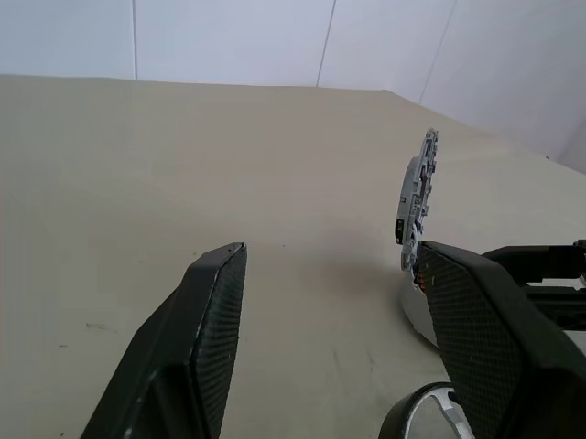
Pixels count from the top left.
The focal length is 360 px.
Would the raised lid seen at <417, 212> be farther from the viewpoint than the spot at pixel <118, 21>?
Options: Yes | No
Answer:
No
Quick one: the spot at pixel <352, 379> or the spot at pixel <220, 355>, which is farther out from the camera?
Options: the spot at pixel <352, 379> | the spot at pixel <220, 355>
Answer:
the spot at pixel <352, 379>
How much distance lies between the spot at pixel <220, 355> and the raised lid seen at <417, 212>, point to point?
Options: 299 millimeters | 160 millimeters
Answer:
160 millimeters
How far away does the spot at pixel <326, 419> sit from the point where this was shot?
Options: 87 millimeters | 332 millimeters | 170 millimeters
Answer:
170 millimeters
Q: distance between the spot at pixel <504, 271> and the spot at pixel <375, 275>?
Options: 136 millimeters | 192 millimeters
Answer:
192 millimeters
